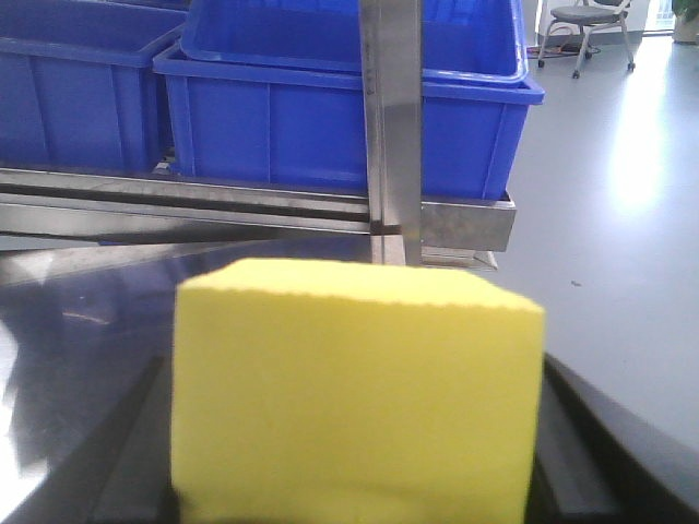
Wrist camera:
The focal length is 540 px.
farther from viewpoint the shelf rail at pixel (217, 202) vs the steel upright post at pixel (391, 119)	the shelf rail
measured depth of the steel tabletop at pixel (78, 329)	0.524 meters
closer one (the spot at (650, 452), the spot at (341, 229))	the spot at (650, 452)
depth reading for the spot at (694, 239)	2.139 meters
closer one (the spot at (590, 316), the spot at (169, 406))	the spot at (169, 406)
